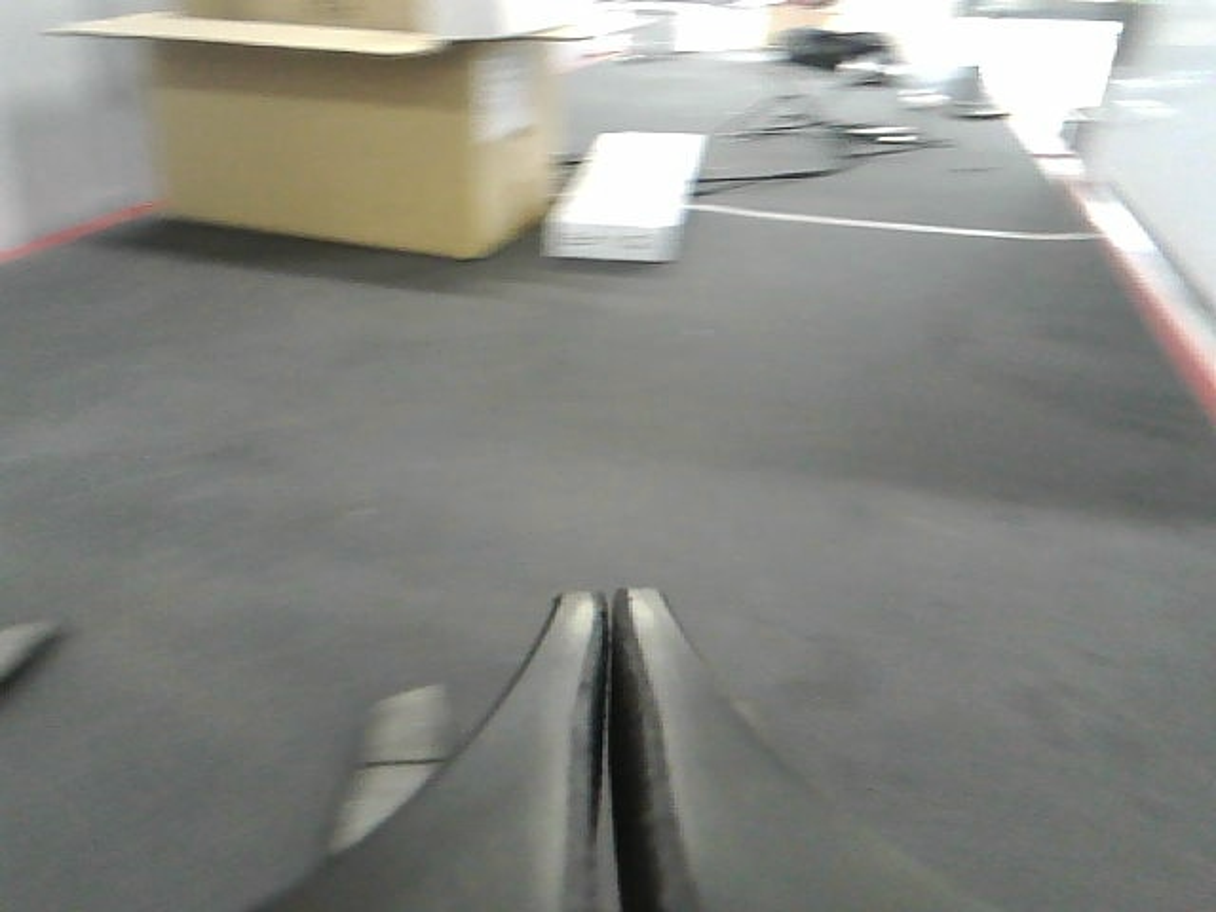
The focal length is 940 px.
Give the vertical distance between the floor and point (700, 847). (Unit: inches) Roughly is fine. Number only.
11
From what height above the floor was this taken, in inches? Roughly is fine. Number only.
14
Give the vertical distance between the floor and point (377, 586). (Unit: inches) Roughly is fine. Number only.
0
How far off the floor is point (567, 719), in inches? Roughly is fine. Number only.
11
